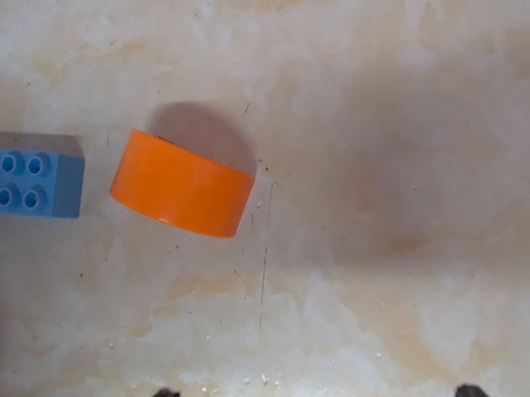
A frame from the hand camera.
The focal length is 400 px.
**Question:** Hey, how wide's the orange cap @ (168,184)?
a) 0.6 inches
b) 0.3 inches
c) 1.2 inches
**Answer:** c) 1.2 inches

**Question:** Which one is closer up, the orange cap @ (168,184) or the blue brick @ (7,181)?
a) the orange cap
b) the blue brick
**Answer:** a) the orange cap

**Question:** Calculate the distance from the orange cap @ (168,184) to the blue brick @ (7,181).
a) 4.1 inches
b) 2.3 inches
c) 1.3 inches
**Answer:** a) 4.1 inches

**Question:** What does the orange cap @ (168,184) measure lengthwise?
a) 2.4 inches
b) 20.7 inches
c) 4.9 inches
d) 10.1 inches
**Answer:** a) 2.4 inches

